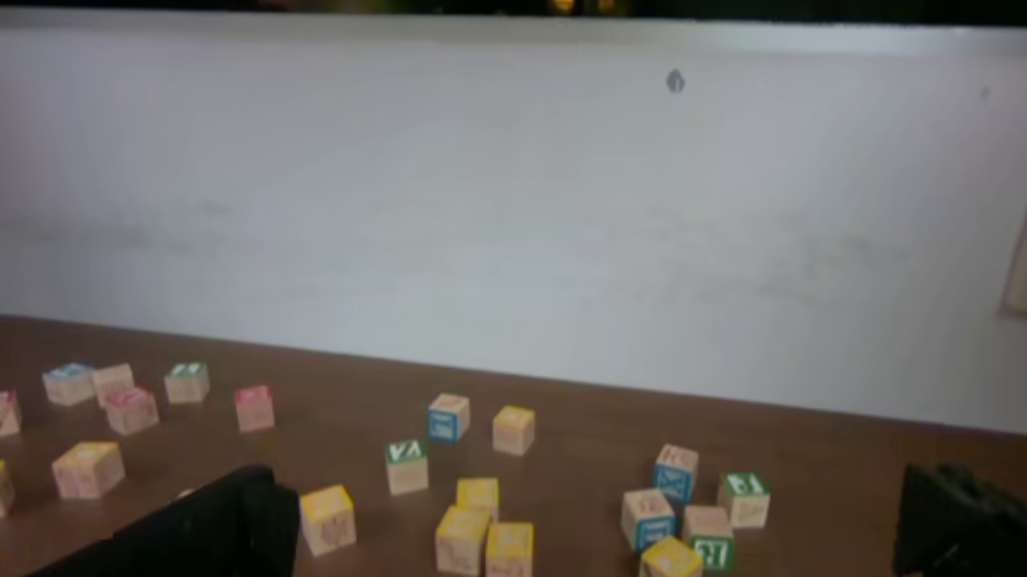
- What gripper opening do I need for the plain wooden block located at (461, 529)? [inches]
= 1.3
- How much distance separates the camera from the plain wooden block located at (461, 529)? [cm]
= 39.8
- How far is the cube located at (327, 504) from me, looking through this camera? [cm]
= 41.5
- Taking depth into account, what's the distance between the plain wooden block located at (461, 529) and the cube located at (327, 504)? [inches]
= 4.0
